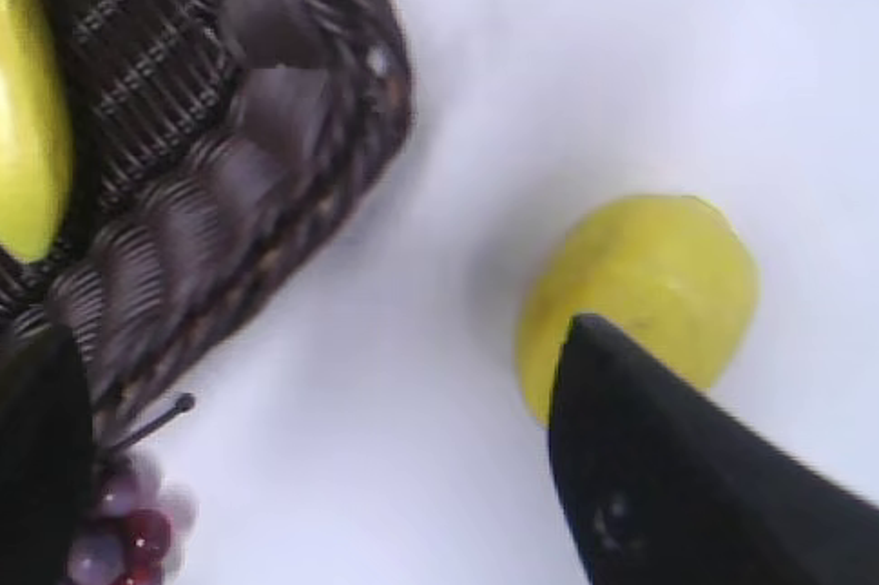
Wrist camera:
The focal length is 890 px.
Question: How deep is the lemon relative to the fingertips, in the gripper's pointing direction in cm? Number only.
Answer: 11.2

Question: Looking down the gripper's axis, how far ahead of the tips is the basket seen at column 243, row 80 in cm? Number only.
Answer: 15.1

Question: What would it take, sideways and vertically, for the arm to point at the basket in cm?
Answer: left by 2.2 / up by 0.1

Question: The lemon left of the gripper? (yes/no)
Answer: No.

